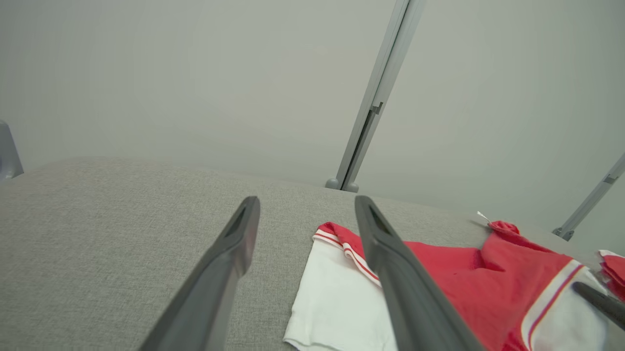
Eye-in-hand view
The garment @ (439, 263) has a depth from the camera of 30.2 cm.
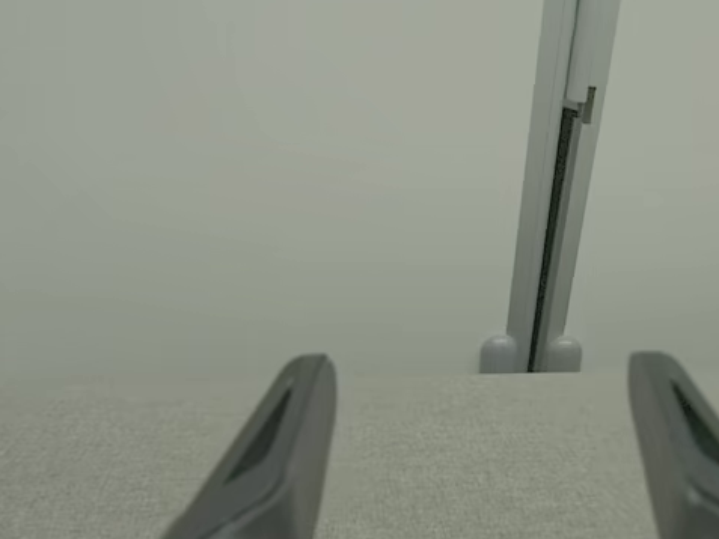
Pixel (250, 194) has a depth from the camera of 70.4 cm.
